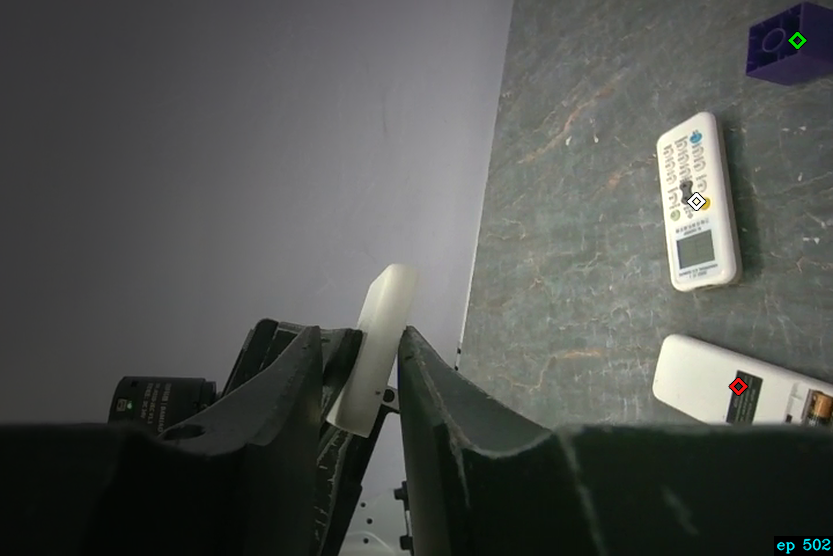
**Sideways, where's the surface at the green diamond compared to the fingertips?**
right 25.8 centimeters

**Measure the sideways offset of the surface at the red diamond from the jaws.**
right 24.9 centimeters

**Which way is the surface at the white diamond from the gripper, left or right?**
right

